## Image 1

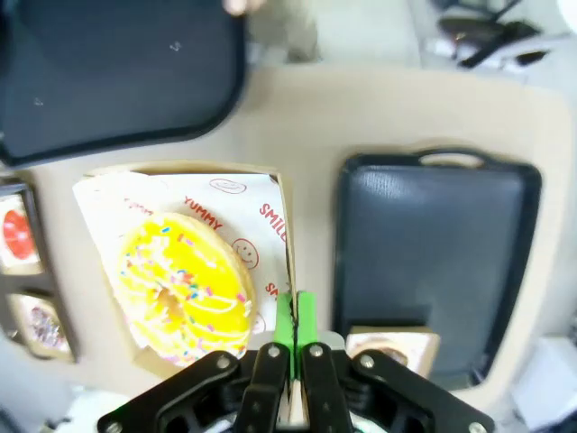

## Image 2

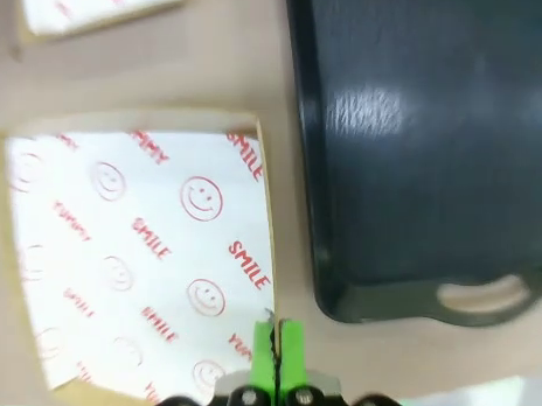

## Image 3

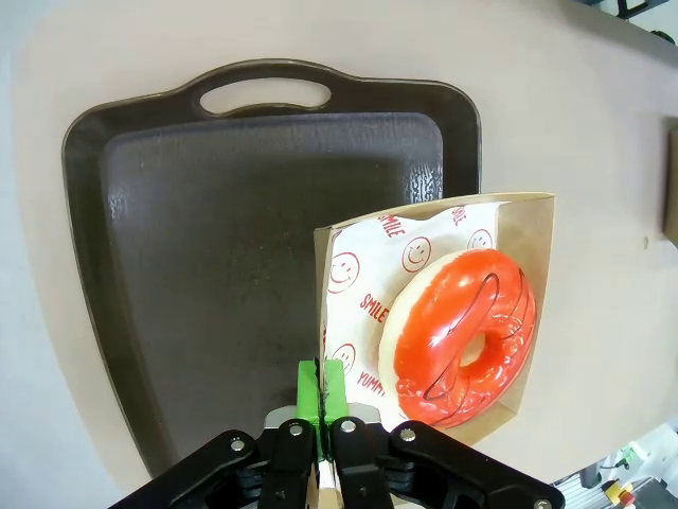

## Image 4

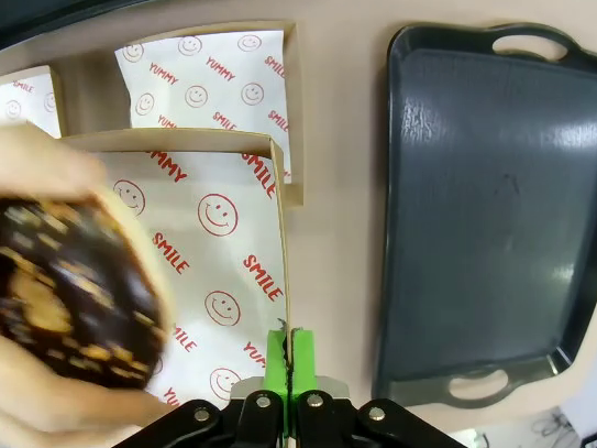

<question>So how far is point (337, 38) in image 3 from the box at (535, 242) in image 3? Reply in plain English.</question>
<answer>distance from point (337, 38) in image 3 to the box at (535, 242) in image 3 is roughly 18.9 cm</answer>
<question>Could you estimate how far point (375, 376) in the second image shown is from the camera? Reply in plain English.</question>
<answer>The distance from the camera to point (375, 376) in the second image shown is 35.6 cm.</answer>
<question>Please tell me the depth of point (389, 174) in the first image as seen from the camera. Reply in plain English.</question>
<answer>The picture puts point (389, 174) in the first image at a depth of 38.0 cm.</answer>
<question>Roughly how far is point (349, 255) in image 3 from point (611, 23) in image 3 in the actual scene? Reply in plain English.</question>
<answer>The estimated distance from point (611, 23) in image 3 to point (349, 255) in image 3 is 38.3 cm.</answer>
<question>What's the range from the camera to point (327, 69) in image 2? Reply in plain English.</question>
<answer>The estimated depth of point (327, 69) in image 2 from the camera is 29.1 cm.</answer>
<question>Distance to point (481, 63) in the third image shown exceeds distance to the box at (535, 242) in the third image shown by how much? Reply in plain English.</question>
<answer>The depth gap between the box at (535, 242) in the third image shown and the farther point (481, 63) in the third image shown is 7.2 cm.</answer>
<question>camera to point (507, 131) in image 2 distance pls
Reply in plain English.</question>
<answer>Point (507, 131) in image 2 is at a depth of 29.8 cm.</answer>
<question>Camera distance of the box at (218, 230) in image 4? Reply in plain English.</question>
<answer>By my estimate, the box at (218, 230) in image 4 is 13.8 cm from the camera.</answer>
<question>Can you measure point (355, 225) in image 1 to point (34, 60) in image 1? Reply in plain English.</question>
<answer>The segment joining point (355, 225) in image 1 and point (34, 60) in image 1 has a length of 54.3 cm.</answer>
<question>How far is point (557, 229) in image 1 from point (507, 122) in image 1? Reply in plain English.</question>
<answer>Taking depth into account, point (557, 229) in image 1 and point (507, 122) in image 1 are 19.5 cm apart.</answer>
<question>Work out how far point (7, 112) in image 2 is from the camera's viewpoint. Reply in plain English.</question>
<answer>In camera coordinates, point (7, 112) in image 2 has a depth of 30.5 cm.</answer>
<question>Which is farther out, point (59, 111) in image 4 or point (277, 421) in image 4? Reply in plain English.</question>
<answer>Of point (59, 111) in image 4 and point (277, 421) in image 4, the more distant from the viewpoint is point (59, 111) in image 4.</answer>
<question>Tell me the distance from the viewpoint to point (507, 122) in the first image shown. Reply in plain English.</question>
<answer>The estimated depth of point (507, 122) in the first image shown from the camera is 34.6 cm.</answer>
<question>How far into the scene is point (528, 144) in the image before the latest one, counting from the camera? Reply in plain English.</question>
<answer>Point (528, 144) in the image before the latest one is at a depth of 28.3 cm.</answer>
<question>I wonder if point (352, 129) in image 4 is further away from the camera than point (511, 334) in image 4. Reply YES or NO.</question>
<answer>NO</answer>
